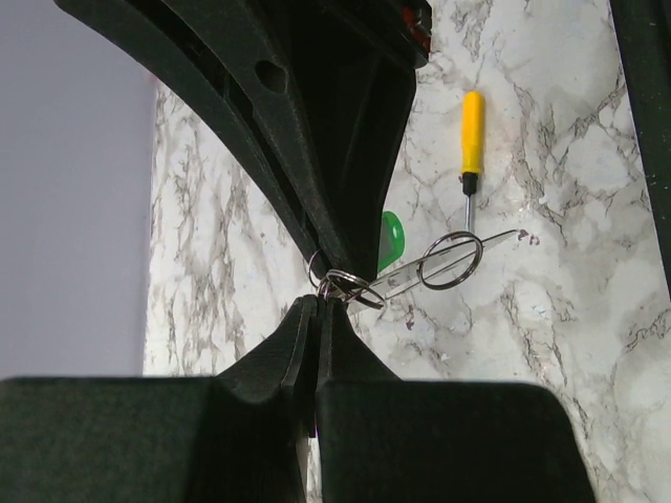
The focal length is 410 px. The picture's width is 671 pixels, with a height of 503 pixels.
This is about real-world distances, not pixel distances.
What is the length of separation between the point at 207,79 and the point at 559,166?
1.073 ft

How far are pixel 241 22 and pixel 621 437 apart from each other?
363mm

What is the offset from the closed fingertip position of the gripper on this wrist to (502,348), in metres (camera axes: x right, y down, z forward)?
(0.150, 0.062, 0.209)

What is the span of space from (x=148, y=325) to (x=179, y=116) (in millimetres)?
368

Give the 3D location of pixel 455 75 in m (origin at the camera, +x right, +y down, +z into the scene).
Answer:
(0.119, -0.185, 0.418)

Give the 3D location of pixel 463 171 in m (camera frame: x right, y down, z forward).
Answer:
(0.117, -0.080, 0.384)

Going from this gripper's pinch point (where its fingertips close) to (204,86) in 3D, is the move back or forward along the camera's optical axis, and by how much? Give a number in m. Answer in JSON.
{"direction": "back", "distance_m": 0.031}

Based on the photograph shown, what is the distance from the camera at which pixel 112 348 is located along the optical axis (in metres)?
0.668

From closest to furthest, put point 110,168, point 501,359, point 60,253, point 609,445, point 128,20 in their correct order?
1. point 128,20
2. point 609,445
3. point 501,359
4. point 60,253
5. point 110,168

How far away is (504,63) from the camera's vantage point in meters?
0.389

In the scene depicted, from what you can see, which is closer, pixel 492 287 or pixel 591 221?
pixel 591 221

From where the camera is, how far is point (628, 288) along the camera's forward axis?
0.310 meters

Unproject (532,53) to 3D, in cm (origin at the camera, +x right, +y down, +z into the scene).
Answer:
(17.8, -18.7, 37.5)

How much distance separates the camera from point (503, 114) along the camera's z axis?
384 mm

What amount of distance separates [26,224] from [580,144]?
70.7cm

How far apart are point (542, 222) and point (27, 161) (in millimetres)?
698

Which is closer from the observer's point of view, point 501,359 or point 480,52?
point 501,359

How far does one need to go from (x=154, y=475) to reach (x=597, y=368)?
36.4cm

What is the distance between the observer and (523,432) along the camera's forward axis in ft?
0.101

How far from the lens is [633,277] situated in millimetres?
309

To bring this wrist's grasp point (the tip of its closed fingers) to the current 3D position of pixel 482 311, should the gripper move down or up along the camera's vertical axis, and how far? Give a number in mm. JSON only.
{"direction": "down", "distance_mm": 31}

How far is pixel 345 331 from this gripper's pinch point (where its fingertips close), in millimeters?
43

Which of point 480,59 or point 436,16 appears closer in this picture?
point 480,59

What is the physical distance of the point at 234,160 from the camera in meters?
0.613

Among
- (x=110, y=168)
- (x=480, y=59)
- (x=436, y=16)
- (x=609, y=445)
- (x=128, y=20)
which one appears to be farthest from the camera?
(x=110, y=168)

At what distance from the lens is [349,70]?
13.5 centimetres

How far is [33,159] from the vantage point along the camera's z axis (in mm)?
613
